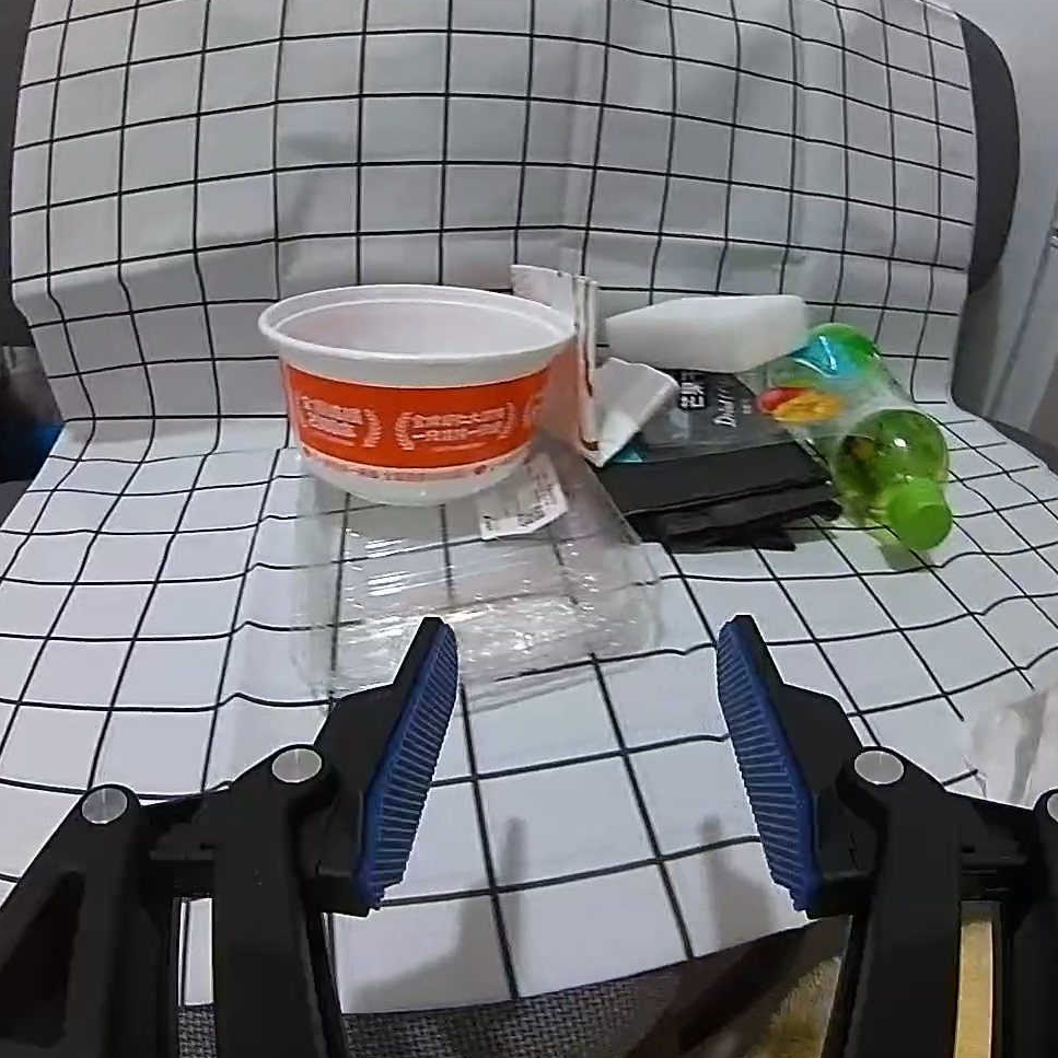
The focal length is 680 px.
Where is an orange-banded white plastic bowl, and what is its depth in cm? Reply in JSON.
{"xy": [415, 391], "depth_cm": 24.9}
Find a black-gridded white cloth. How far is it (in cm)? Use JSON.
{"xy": [281, 90], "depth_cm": 29.6}
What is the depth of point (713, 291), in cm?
44.1
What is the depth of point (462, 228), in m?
0.36
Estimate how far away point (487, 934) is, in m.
0.15
